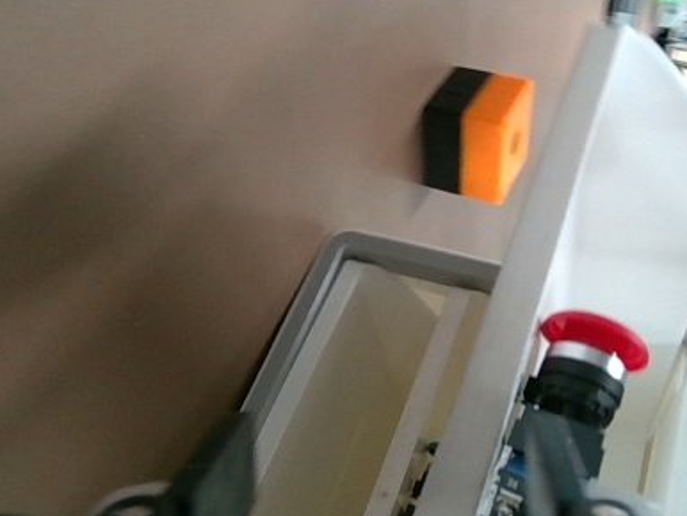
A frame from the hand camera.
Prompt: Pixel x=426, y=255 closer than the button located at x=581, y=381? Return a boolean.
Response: false

